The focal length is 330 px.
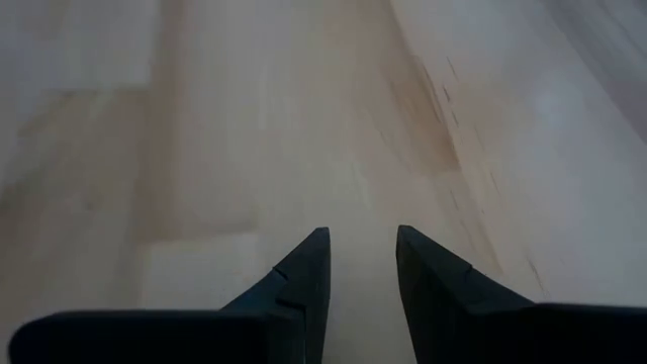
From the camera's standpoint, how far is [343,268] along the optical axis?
0.397 ft

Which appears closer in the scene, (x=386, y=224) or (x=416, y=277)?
(x=416, y=277)

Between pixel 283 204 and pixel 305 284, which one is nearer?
pixel 305 284

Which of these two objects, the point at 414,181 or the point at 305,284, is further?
the point at 414,181

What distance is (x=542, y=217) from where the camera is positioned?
14.2cm

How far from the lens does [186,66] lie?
0.527ft

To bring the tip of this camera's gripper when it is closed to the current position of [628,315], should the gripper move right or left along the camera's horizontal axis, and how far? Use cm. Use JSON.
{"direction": "right", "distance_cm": 2.2}

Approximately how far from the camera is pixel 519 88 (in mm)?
182

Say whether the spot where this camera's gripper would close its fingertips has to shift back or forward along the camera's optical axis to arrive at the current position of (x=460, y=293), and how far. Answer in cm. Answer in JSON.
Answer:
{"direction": "back", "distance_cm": 4.6}

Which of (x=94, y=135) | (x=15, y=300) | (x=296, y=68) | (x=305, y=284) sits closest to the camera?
(x=305, y=284)

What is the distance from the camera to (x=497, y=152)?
0.157 m

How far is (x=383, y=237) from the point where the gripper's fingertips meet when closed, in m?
0.023

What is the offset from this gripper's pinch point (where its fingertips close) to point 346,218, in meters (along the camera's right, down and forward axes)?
(-0.003, -0.005, 0.022)

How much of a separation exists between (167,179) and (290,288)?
0.088 metres

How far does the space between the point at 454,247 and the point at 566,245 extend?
0.050 meters

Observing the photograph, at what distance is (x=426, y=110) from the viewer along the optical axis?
165 millimetres

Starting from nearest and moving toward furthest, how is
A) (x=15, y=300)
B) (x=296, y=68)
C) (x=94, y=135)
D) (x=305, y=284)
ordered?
(x=305, y=284), (x=15, y=300), (x=94, y=135), (x=296, y=68)

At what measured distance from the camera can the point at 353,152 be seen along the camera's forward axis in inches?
5.79

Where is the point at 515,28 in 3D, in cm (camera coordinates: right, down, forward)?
(12.1, -10.0, 21.0)

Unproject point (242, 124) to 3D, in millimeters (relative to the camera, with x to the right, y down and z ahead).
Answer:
(-38, -26, 147)

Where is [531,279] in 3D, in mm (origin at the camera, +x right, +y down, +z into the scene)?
(80, 37, 127)

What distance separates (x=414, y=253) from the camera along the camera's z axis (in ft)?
0.273

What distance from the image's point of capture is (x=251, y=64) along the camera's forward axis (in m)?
0.167

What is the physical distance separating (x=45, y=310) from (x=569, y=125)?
238mm

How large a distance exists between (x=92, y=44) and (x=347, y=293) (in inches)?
6.62

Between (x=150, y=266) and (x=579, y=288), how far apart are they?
0.162m
